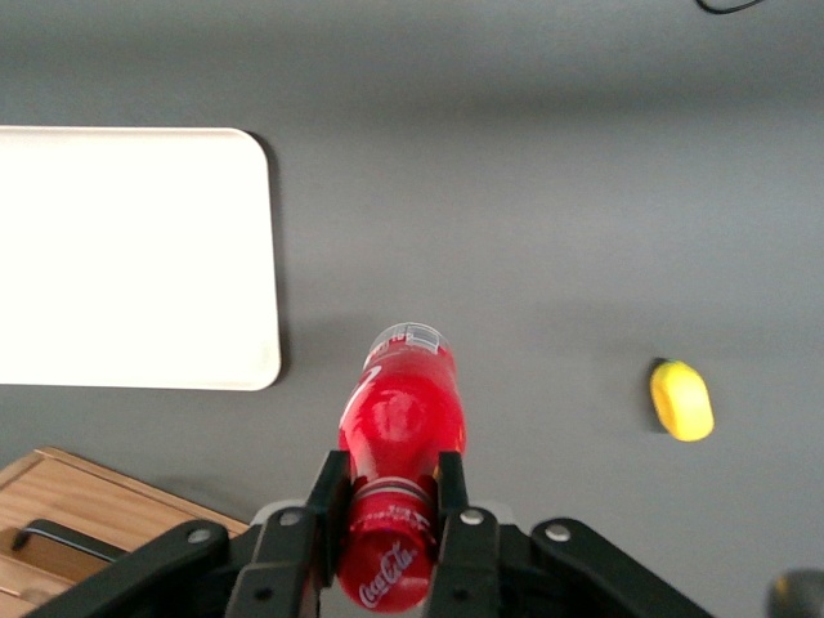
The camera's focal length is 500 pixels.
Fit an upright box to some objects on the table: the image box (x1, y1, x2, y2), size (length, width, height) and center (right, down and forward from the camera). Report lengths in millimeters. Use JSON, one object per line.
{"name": "yellow oval object", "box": [650, 360, 715, 442], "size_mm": [76, 46, 49], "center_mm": [268, 88, 498]}

